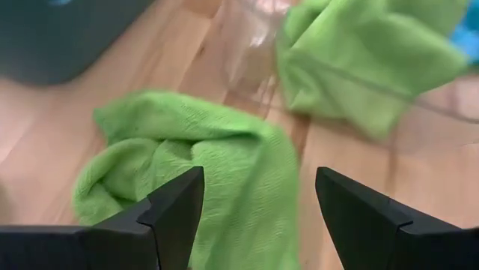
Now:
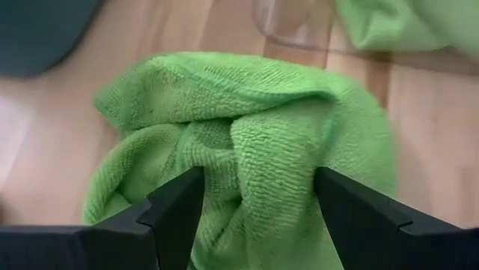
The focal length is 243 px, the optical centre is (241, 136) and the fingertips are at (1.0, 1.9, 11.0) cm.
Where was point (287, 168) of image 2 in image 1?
[227, 179]
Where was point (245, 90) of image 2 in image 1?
[205, 124]
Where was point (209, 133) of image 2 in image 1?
[177, 149]
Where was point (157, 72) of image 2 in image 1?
[147, 103]
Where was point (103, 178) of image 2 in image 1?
[91, 171]
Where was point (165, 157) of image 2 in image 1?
[142, 161]
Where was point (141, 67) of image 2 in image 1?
[137, 98]
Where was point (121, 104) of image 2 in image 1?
[115, 120]
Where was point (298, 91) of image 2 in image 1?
[238, 130]
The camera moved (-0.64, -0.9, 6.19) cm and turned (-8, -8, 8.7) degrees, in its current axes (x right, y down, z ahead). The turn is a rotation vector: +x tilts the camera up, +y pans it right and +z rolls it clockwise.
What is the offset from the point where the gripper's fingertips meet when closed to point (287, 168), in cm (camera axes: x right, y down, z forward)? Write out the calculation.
Match in image 1: (227, 179)
Lens distortion: small
Corrected for the turn = (227, 179) rotated by (8, 8, -8.7) degrees = (265, 144)
Shift in y = 144 − 168 = -24 px
Pixels from centre = 144 − 136 = 8 px
Depth = (focal length × move down − pixels from centre × move ahead) ÷ shift = (243 × (-0.9) − 8 × 6.19) ÷ (-24) = (-218.7 − 49.52) ÷ (-24) = -268.22 ÷ (-24) = 11.2 cm
Right of the camera = (x − centre x) × depth ÷ focal length = (287 − 241) × 11.2 ÷ 243 = 2.1 cm
Down from the camera = (y − centre y) × depth ÷ focal length = (168 − 136) × 11.2 ÷ 243 = 1.5 cm
Offset = (right, down, depth) − fingertips = (2.1, 1.5, 11.2) − (1.0, 1.9, 11.0) = (1.1, -0.4, 0.2) cm
Between the fingers? yes
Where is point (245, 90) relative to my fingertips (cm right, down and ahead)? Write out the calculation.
Match in image 1: (205, 124)
Lens distortion: small, but there's too little parallax to triangulate reliably
Depth by eye ≈ 11.2 cm
Right of the camera = (x − centre x) × depth ÷ focal length = (245 − 241) × 11.2 ÷ 243 = 0.2 cm
Down from the camera = (y − centre y) × depth ÷ focal length = (90 − 136) × 11.2 ÷ 243 = -2.1 cm
Offset = (right, down, depth) − fingertips = (0.2, -2.1, 11.2) − (1.0, 1.9, 11.0) = (-0.8, -4.0, 0.2) cm
Between the fingers? no
